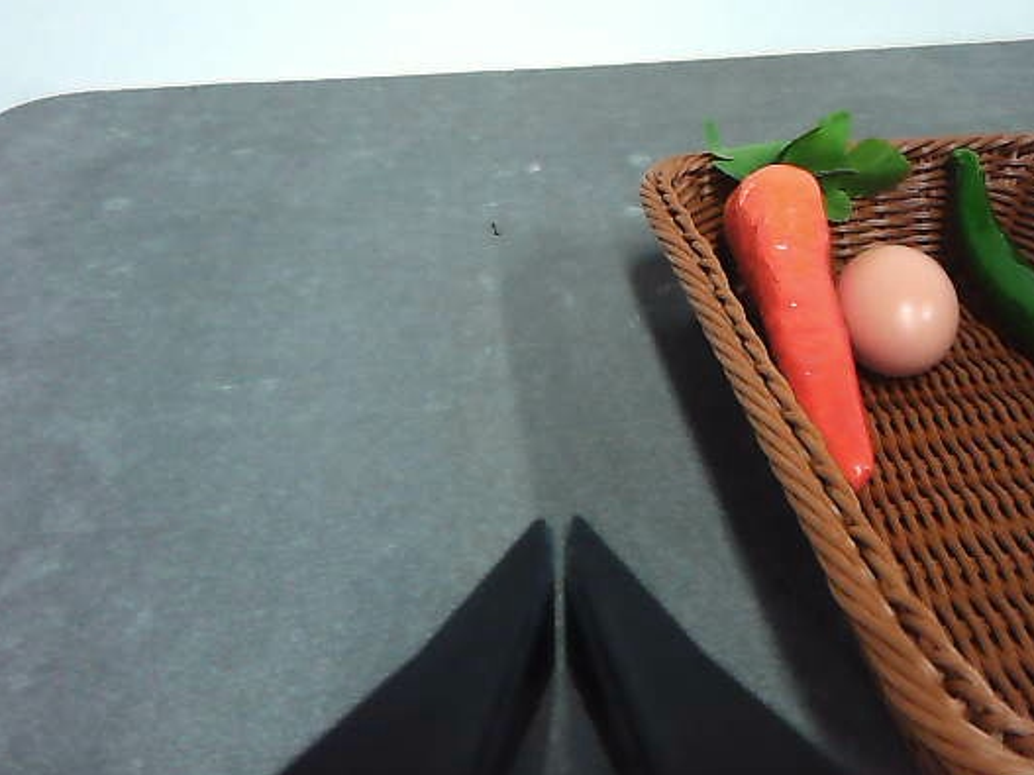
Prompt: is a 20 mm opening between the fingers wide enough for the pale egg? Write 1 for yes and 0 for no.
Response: 0

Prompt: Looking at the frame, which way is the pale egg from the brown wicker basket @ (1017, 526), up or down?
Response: up

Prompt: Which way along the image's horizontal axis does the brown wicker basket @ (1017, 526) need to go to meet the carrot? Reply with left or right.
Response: left

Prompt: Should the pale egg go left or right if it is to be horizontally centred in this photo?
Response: left

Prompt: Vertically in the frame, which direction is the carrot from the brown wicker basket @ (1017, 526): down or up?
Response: up

